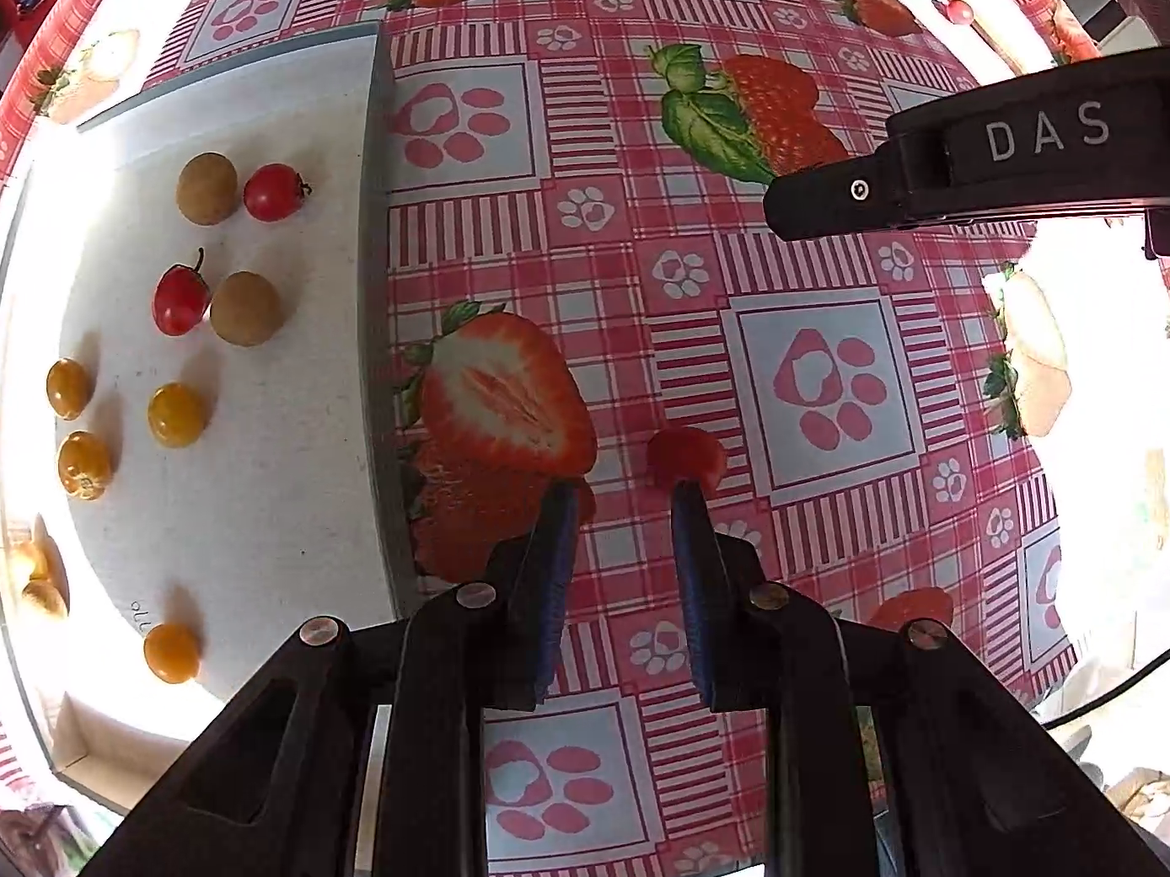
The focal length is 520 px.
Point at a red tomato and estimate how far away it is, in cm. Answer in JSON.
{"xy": [686, 456], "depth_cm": 16.2}
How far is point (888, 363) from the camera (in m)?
0.185
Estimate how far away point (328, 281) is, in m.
0.154
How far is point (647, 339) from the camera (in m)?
0.172
